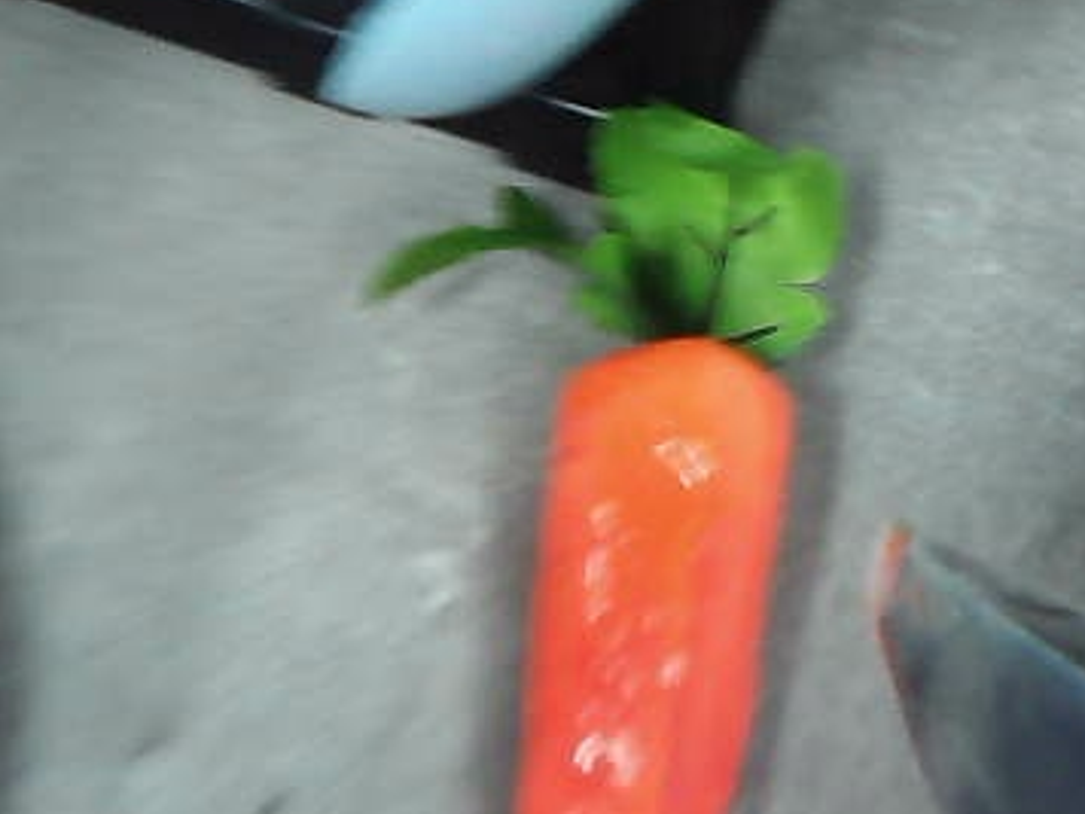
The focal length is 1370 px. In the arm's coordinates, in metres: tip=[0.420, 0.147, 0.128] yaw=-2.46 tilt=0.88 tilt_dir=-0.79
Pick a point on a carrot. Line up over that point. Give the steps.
Carrot: pixel (675, 428)
Spot straight below the gripper: (474, 762)
Gap right in the picture: about 0.033 m
Gap up in the picture: about 0.039 m
Picture right, in the arm's axes = (cos(yaw), sin(yaw)) = (cos(-2.46), sin(-2.46)) = (-0.777, -0.630)
Picture up, in the arm's axes = (-sin(yaw), cos(yaw)) = (0.630, -0.777)
Move = gap right * picture right + gap up * picture up = 0.033 * (-0.777, -0.630) + 0.039 * (0.630, -0.777) = (-0.001, -0.051) m
Goal = tip + move = (0.420, 0.147) + (-0.001, -0.051) = (0.419, 0.096) m
Distance to move = sqrt((-0.001)^2 + (-0.051)^2) = 0.051 m
Lined up before the move (within 0.02 m)? 0.051 >= 0.02, so no
